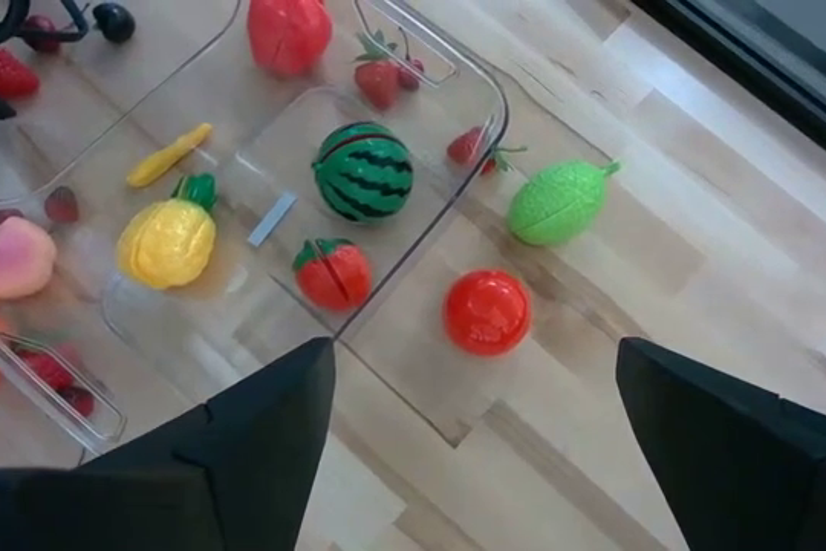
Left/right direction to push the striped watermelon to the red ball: right.
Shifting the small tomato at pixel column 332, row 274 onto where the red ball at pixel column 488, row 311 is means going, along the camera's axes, 3.6 inches to the right, 0.9 inches down and 0.0 inches back.
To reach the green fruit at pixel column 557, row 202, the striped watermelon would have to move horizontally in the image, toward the right.
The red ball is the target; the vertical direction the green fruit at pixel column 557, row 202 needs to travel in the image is down.
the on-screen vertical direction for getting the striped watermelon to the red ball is down
